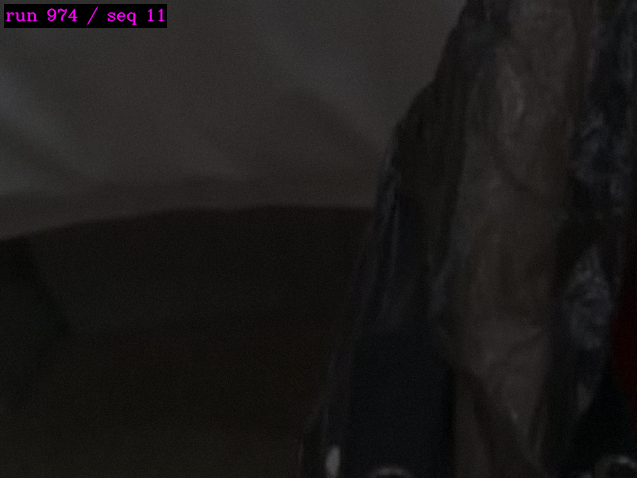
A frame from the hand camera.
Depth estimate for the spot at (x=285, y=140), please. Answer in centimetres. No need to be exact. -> 45 centimeters
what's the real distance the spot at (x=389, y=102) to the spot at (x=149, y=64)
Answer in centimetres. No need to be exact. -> 14 centimeters
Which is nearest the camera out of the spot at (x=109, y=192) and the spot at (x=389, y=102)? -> The spot at (x=389, y=102)
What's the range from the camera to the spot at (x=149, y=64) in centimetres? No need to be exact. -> 44 centimeters
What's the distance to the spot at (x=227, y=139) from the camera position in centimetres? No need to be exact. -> 45 centimeters
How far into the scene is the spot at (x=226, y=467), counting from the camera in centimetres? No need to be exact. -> 66 centimeters
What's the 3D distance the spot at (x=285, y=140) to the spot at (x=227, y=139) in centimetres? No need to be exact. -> 4 centimeters
